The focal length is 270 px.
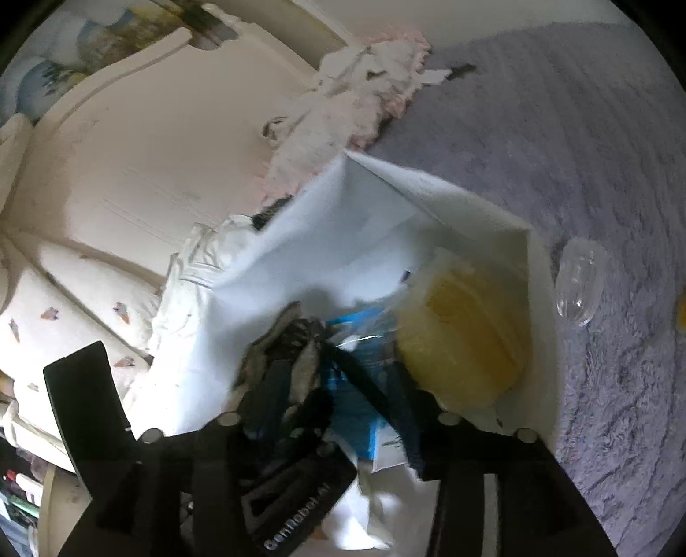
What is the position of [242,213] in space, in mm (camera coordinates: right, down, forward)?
(-256, -170, 654)

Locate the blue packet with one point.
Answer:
(356,407)

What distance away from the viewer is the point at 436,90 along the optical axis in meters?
0.466

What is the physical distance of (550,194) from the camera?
0.203m

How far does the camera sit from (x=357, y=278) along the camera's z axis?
0.776ft

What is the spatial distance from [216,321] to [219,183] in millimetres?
506

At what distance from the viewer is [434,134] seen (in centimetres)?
38.3

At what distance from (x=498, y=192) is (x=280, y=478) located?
305 millimetres

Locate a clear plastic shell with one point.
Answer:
(580, 288)

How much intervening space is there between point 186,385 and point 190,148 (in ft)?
1.956

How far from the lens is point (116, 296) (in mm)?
404

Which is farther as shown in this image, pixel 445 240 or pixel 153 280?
pixel 153 280

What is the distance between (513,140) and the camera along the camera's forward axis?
26.4cm

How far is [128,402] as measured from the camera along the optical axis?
406 millimetres

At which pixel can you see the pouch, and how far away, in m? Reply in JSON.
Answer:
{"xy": [290, 345], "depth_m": 0.183}

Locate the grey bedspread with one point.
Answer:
[585, 169]

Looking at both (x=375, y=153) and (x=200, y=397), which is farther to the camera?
(x=375, y=153)

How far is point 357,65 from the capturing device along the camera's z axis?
1.838ft

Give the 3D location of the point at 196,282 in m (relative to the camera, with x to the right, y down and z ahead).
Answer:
(-0.236, 0.003, 0.398)

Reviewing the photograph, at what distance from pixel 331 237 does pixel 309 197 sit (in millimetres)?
42

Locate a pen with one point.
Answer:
(369, 385)

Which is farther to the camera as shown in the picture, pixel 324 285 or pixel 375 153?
pixel 375 153
